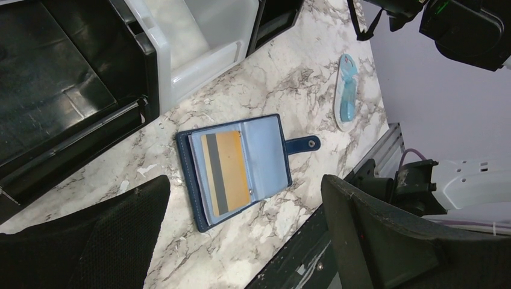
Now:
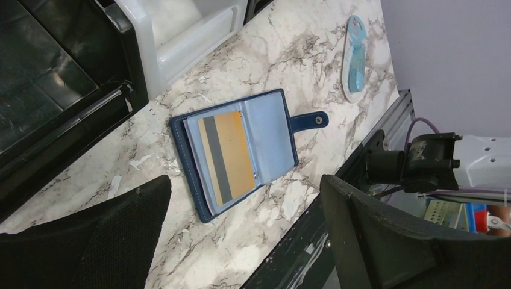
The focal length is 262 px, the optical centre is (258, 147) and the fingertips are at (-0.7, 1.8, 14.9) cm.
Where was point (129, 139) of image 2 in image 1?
[139, 149]
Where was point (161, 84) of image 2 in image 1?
[171, 102]
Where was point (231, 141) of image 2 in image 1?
[230, 157]
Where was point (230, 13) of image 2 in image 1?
[234, 46]
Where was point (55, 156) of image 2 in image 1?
[78, 154]
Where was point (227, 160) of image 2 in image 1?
[225, 174]
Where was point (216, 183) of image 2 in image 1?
[214, 195]
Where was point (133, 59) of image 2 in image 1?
[152, 77]
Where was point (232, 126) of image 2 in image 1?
[231, 144]
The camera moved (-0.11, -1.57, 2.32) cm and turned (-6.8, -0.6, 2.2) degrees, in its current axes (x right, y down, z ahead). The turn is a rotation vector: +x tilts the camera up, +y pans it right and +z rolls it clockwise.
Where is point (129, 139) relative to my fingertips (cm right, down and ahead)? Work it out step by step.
In image 1: (139, 149)
Lens distortion: small
Corrected for the turn = (139, 149) rotated by (6.8, 0.6, -2.2) degrees = (141, 122)
Disparity in y = 122 - 139 = -17 px
Pixels from centre = 122 - 147 = -25 px
Depth = (focal length * move down - pixels from centre * move ahead) / disparity = (262 * (-1.57) - (-25) * 2.32) / (-17) = (-411.34 - (-58)) / (-17) = -353.34 / (-17) = 20.8 cm
Right of the camera = (x - centre x) * depth / focal length = (129 - 258) * 20.8 / 262 = -10.2 cm
Down from the camera = (y - centre y) * depth / focal length = (139 - 147) * 20.8 / 262 = -0.6 cm
From the fingertips = (right, down, depth) - fingertips = (-10.2, -0.6, 20.8) - (-0.7, 1.8, 14.9) = (-9.5, -2.4, 5.9) cm
Would the fingertips close on that exact spot? no
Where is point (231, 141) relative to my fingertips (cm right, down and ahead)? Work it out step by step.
In image 1: (230, 157)
Lens distortion: small
Corrected for the turn = (230, 157) rotated by (6.8, 0.6, -2.2) degrees = (233, 127)
Disparity in y = 127 - 141 = -14 px
Pixels from centre = 127 - 147 = -20 px
Depth = (focal length * move down - pixels from centre * move ahead) / disparity = (262 * (-1.57) - (-20) * 2.32) / (-14) = (-411.34 - (-46.4)) / (-14) = -364.94 / (-14) = 26.1 cm
Right of the camera = (x - centre x) * depth / focal length = (231 - 258) * 26.1 / 262 = -2.7 cm
Down from the camera = (y - centre y) * depth / focal length = (141 - 147) * 26.1 / 262 = -0.6 cm
From the fingertips = (right, down, depth) - fingertips = (-2.7, -0.6, 26.1) - (-0.7, 1.8, 14.9) = (-2.0, -2.4, 11.2) cm
Would the fingertips close on that exact spot? no
